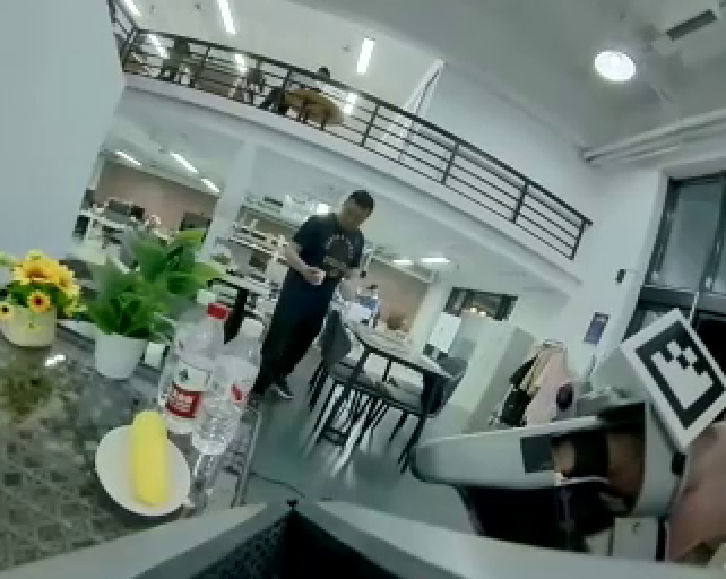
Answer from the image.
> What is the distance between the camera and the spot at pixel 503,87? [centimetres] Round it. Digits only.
485
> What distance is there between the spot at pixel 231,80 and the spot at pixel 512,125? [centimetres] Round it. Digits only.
421
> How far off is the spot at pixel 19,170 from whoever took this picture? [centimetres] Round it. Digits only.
160
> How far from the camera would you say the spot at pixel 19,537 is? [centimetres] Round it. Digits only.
17
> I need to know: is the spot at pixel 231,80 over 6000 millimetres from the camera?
no
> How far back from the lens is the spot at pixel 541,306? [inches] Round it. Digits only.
236
